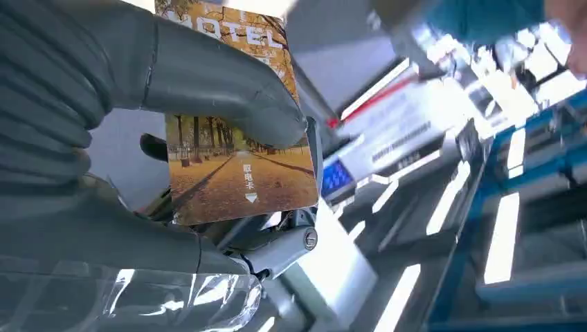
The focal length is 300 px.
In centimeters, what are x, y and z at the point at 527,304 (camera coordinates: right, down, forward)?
(167.4, 97.8, 212.2)

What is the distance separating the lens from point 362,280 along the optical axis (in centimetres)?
368.5

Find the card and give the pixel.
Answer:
(236, 167)

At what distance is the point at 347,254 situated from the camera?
3.74 metres

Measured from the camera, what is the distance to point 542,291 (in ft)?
6.65

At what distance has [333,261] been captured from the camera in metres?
3.58

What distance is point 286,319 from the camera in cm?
361.7

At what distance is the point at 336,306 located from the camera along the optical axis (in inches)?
130.54

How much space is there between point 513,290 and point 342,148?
1.80m

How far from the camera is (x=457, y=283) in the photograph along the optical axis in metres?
2.59

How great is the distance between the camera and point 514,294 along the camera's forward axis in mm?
2154

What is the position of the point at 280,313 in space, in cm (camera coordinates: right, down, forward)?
(-16.5, 178.0, 364.5)

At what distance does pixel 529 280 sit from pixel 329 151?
1816 mm
